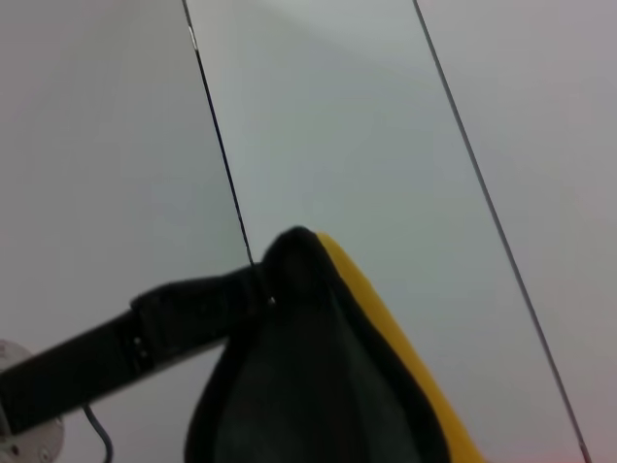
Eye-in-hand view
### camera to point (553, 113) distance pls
Somewhere near 0.453m.

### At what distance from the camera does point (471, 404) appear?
Around 0.535m.

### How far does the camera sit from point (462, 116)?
0.516m.

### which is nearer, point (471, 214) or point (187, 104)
Point (471, 214) is nearer.

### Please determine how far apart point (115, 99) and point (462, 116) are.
I'd say 0.461m.

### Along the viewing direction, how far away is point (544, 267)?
I'd say 0.469m.

